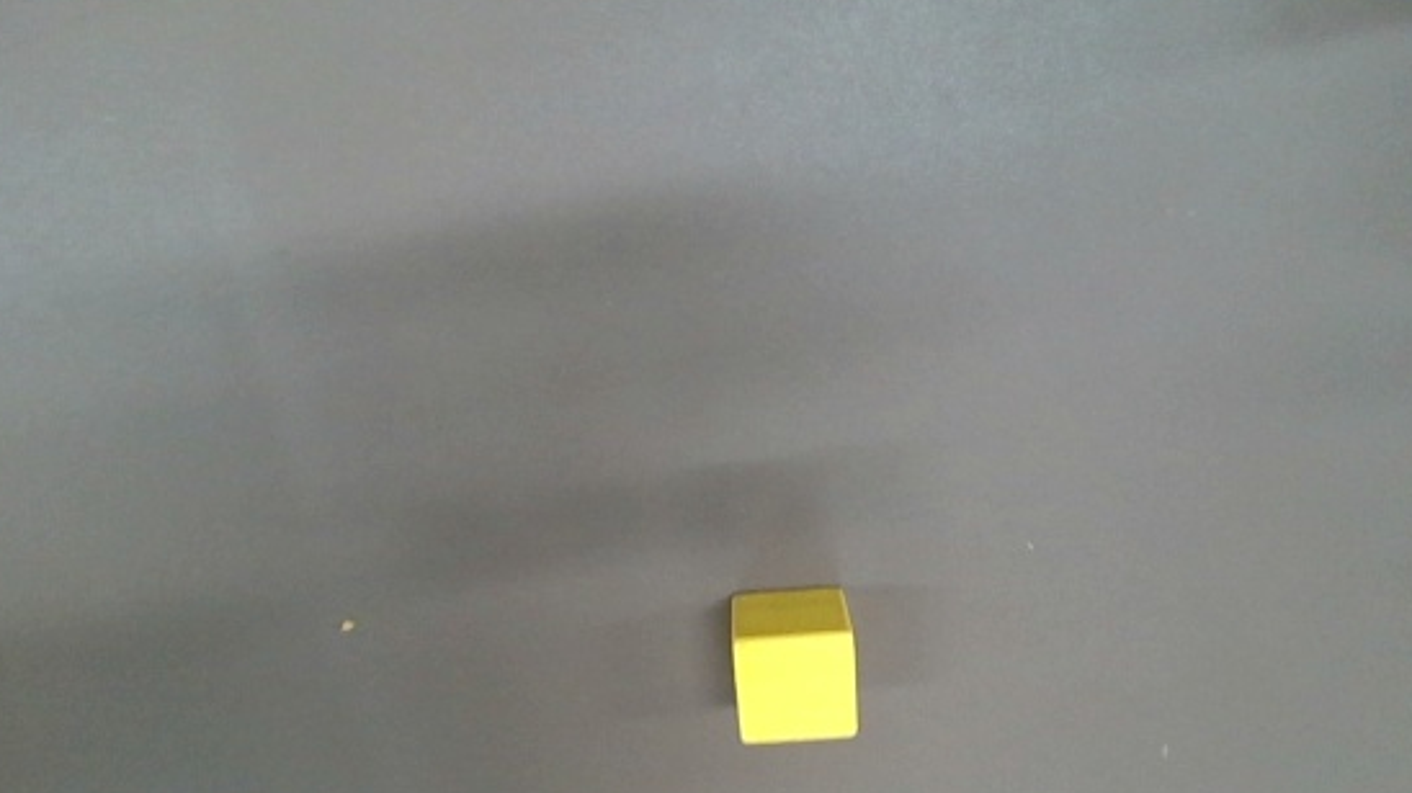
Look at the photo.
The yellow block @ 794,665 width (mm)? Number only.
51
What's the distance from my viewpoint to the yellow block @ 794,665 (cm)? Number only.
41.1
